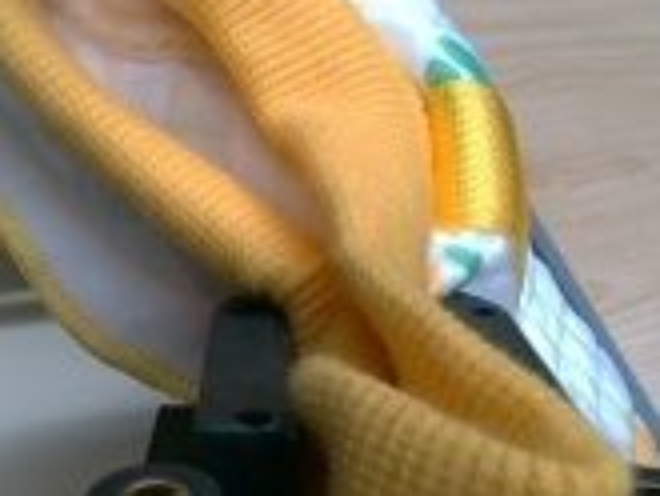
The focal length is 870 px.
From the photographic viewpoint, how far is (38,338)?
26.4 centimetres

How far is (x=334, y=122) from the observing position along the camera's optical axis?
11.1 cm

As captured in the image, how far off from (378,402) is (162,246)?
54mm

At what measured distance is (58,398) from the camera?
9.96 inches

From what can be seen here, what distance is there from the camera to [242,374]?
0.088 m

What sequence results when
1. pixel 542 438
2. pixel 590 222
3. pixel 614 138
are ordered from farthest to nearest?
pixel 614 138 > pixel 590 222 > pixel 542 438

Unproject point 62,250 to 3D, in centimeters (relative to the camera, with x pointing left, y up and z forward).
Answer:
(3.8, 0.0, 12.2)

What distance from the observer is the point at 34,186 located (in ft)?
0.398

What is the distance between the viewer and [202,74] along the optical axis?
0.411 ft

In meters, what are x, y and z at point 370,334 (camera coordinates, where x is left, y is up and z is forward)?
(-0.004, -0.009, 0.092)

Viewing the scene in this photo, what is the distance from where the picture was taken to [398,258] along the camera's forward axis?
0.099 m

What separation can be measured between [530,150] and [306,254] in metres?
0.293

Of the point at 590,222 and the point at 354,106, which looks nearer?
the point at 354,106

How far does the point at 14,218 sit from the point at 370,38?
5.6 cm

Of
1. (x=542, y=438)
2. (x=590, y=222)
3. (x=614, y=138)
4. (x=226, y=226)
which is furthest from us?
(x=614, y=138)

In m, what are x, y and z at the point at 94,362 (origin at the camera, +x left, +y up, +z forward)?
(0.073, -0.035, 0.263)

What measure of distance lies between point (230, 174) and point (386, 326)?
1.53 inches

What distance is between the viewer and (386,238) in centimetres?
9.9

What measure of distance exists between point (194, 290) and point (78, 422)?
14.9 centimetres

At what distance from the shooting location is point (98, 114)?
0.106 metres

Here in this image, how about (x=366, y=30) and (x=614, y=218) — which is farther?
(x=614, y=218)

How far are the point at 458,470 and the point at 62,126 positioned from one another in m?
0.067
